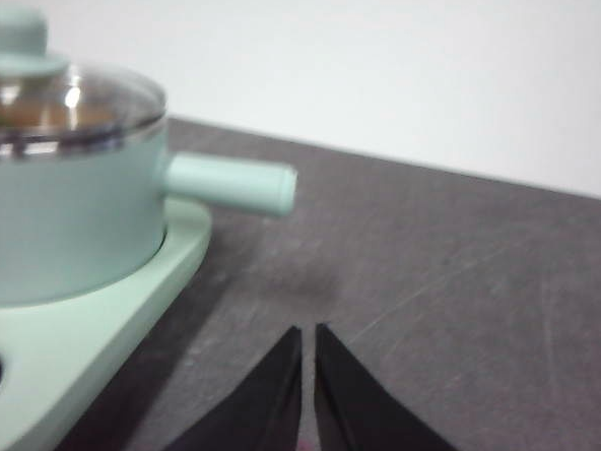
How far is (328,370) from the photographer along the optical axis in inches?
3.71

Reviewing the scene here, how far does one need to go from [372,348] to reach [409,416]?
10.31 inches

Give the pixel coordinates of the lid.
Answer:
[66,95]

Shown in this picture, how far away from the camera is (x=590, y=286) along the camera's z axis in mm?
446

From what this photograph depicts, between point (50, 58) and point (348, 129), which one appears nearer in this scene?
point (50, 58)

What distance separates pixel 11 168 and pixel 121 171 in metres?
0.050

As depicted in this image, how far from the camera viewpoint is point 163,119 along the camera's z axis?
275 millimetres

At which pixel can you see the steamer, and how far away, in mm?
(66, 213), 232 mm

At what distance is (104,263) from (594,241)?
53.6 cm

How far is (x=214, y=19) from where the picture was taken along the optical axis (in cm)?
67.6

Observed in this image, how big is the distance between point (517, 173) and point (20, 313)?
0.655 meters

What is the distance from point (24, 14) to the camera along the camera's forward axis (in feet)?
0.791

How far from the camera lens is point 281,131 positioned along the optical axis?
2.401 feet

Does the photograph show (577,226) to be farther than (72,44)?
No

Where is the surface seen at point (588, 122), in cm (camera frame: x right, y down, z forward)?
(39.6, -14.2, 63.0)

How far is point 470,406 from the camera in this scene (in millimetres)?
294

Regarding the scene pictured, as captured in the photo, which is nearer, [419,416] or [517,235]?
[419,416]

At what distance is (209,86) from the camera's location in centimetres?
72.4

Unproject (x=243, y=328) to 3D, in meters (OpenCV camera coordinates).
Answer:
(-0.042, 0.075, 0.333)

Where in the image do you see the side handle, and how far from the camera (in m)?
(232, 185), 0.274 m
